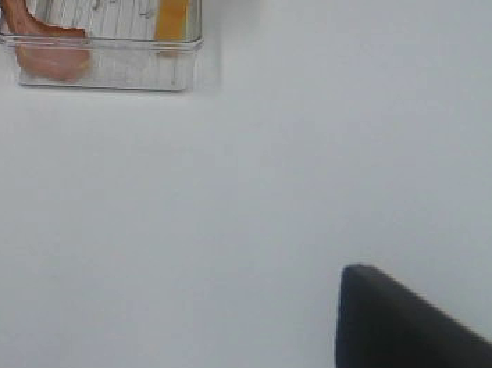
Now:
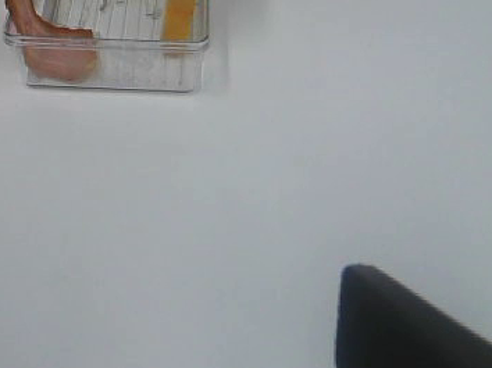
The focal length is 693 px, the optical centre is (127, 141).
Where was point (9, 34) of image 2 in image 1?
[1, 33]
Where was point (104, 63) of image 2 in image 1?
[97, 62]
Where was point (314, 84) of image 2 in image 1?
[307, 83]
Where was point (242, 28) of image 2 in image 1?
[235, 28]
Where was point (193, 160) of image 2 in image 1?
[187, 160]
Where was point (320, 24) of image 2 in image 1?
[313, 23]
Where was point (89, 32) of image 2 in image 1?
[82, 32]
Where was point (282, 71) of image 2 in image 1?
[275, 71]
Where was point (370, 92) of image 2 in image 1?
[363, 91]
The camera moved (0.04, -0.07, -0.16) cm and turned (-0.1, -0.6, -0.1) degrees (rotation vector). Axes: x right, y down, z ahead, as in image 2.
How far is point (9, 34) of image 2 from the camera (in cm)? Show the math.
In image 1: (1, 33)
Lens distortion: small
Without the rotation = (1, 33) rotated by (0.1, 0.6, 0.1) degrees = (9, 32)
Parallax in y = 32 − 34 = -2 px, too small to triangulate
Estimated depth ≈ 44.7 cm
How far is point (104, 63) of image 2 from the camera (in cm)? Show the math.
In image 1: (97, 62)
Lens distortion: small
Without the rotation = (97, 62) rotated by (0.1, 0.6, 0.1) degrees = (104, 61)
Parallax in y = 61 − 63 = -2 px, too small to triangulate
Estimated depth ≈ 45.9 cm
